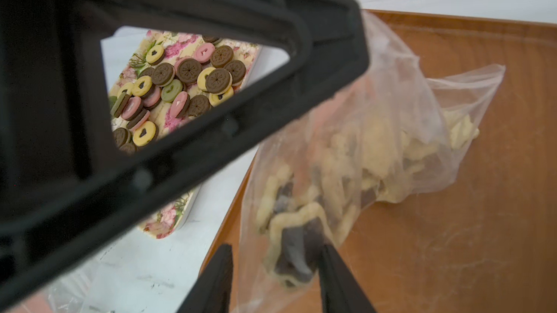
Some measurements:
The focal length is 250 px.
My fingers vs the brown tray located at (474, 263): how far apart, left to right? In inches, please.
5.0 inches right, approximately.
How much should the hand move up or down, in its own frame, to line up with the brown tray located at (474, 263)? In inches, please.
Move the gripper 2.4 inches down.
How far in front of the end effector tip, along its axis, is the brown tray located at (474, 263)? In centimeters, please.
Around 4.3 centimeters forward.
